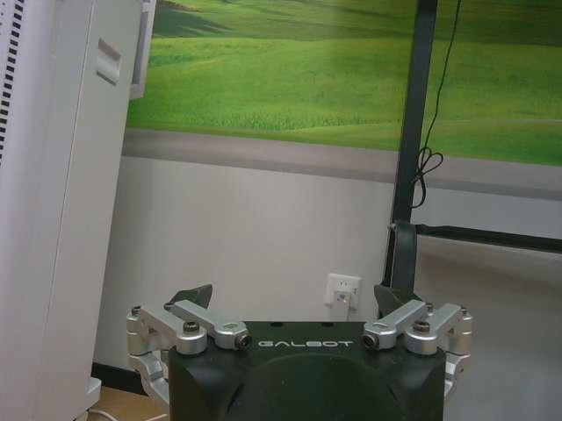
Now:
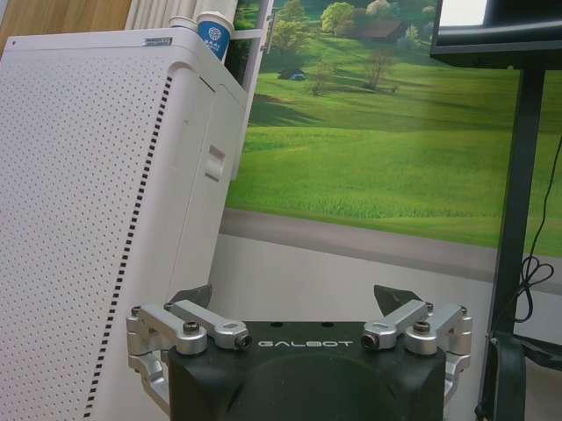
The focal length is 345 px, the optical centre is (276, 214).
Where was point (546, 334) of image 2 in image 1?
[438, 224]
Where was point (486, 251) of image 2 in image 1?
[390, 154]
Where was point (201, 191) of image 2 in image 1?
[94, 92]
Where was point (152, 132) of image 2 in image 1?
[13, 6]
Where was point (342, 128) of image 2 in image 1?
[253, 38]
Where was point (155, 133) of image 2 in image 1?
[19, 8]
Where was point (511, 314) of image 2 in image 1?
[408, 202]
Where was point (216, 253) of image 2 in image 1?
[127, 178]
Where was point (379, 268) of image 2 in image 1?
[294, 179]
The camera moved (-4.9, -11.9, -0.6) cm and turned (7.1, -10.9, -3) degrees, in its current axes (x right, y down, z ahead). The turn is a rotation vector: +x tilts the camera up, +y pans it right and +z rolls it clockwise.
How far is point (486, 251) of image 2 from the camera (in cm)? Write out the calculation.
In image 1: (390, 154)
Lens distortion: small
Without the rotation = (390, 154) rotated by (-7.1, 10.9, 3) degrees = (469, 202)
Disparity in y = 202 - 251 = -49 px
Pixels from centre = 202 - 214 = -12 px
Depth = (focal length × move down - pixels from centre × move ahead) / disparity = (345 × (-11.9) - (-12) × (-0.6)) / (-49) = (-4105.5 - 7.2) / (-49) = -4112.7 / (-49) = 83.9 cm
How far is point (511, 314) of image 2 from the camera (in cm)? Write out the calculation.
In image 1: (408, 202)
Lens distortion: small
Without the rotation = (408, 202) rotated by (-7.1, 10.9, 3) degrees = (490, 255)
Disparity in y = 255 - 314 = -59 px
Pixels from centre = 255 - 214 = 41 px
Depth = (focal length × move down - pixels from centre × move ahead) / disparity = (345 × (-11.9) - 41 × (-0.6)) / (-59) = (-4105.5 - (-24.6)) / (-59) = -4080.9 / (-59) = 69.2 cm
